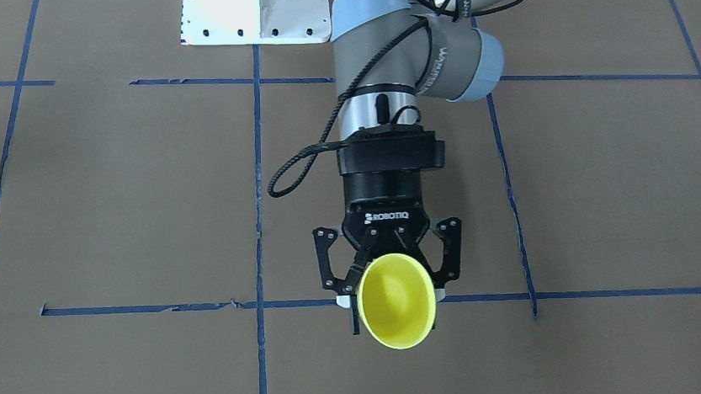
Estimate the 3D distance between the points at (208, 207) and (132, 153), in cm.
16.0
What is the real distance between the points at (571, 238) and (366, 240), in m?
0.50
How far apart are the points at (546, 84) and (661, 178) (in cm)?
24.3
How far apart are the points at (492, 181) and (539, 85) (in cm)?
22.5
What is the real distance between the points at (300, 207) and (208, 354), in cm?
26.3
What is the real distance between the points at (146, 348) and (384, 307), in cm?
41.2
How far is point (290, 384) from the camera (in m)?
0.79
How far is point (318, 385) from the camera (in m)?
0.79
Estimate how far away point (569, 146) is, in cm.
96.9
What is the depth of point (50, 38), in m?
1.01
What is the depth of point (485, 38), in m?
0.61
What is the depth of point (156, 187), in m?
0.91
